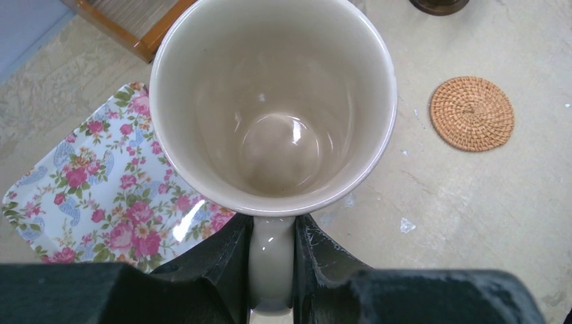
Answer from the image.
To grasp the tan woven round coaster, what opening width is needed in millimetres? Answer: approx. 100 mm
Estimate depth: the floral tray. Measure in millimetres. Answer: approx. 332 mm
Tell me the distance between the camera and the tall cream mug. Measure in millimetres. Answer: approx. 157 mm
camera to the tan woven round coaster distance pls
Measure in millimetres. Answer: approx. 347 mm
